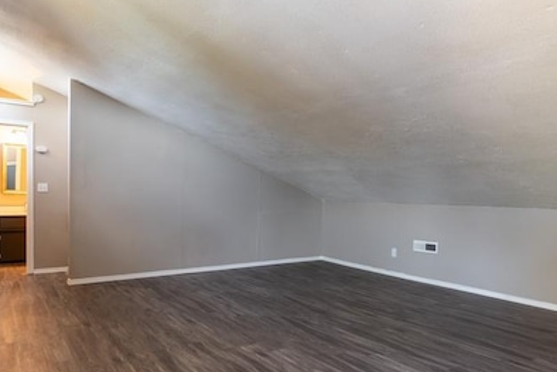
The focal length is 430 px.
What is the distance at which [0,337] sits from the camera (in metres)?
3.56

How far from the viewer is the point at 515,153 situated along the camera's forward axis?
339cm

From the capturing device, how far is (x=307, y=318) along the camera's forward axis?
13.0ft

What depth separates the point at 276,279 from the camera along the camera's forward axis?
5.72 meters

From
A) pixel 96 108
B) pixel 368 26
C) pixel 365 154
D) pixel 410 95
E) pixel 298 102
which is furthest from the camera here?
pixel 96 108

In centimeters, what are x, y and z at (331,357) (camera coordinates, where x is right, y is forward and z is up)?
(38, 300, -123)

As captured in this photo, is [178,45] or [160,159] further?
[160,159]

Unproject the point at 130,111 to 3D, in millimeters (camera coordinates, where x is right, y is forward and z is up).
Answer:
(-1909, 5860, 965)

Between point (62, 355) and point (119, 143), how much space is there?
324 centimetres

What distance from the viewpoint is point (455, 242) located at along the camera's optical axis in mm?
5080

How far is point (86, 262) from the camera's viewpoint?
5.52 metres

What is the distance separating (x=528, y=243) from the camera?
4.35 metres

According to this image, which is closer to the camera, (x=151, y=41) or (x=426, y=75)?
(x=426, y=75)

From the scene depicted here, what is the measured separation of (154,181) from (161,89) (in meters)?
1.66

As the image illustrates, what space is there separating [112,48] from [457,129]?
304 cm

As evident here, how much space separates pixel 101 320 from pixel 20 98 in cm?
487

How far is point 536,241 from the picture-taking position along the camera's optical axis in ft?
14.0

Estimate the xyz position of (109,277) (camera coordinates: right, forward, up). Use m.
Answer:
(-2.14, 5.65, -1.19)

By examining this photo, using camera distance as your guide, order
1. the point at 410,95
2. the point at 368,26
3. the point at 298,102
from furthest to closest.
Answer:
the point at 298,102, the point at 410,95, the point at 368,26

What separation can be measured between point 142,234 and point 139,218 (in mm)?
212

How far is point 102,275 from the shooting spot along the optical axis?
5613 mm

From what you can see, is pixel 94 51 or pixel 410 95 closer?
pixel 410 95

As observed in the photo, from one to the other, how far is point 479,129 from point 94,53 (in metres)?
3.51
